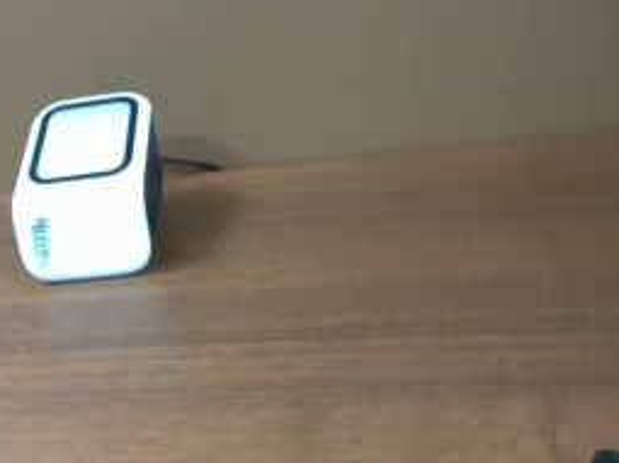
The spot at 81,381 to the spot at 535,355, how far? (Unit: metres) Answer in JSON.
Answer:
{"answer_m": 0.230}
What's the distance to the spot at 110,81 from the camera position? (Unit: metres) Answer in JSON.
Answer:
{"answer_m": 0.599}
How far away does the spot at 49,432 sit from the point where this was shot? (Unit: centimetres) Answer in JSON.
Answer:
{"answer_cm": 38.1}
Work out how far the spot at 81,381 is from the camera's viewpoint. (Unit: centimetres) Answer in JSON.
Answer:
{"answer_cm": 41.3}
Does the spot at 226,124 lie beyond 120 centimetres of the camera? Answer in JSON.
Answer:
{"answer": false}
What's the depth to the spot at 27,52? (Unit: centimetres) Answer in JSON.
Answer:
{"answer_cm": 58.7}
